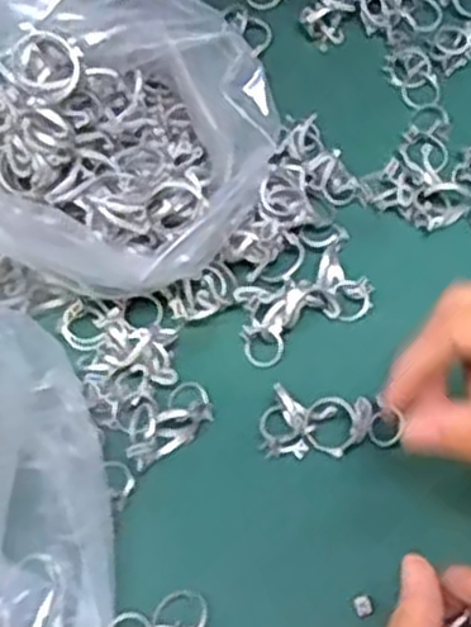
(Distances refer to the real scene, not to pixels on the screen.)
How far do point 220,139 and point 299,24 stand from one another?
125 millimetres

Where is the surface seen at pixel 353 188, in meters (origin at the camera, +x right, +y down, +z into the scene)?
(0.058, -0.062, 0.465)

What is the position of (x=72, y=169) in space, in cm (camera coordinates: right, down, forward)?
(-6.9, -6.2, 41.2)

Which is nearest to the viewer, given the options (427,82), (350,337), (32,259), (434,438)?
(434,438)

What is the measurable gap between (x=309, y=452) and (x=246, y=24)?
255 millimetres

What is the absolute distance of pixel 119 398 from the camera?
41.6 cm

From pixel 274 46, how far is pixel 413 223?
0.471ft

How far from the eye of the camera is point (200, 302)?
438 millimetres

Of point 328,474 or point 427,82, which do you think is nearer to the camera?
point 328,474

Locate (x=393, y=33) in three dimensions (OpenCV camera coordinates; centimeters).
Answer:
(8.7, -15.4, 51.2)

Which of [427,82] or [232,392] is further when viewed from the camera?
[427,82]

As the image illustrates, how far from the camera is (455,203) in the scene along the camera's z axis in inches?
17.86

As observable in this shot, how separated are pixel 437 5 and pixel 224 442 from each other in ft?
0.922

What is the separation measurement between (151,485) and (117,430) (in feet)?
0.092

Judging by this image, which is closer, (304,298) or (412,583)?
(412,583)

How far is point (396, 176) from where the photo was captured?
463 mm

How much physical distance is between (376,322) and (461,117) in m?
0.127

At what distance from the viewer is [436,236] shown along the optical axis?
44.9 centimetres

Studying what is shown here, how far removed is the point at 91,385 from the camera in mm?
422

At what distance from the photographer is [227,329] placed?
0.440 meters

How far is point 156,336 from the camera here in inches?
16.61

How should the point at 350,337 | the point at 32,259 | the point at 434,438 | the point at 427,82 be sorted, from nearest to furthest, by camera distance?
1. the point at 434,438
2. the point at 32,259
3. the point at 350,337
4. the point at 427,82

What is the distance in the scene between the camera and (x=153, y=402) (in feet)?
1.367
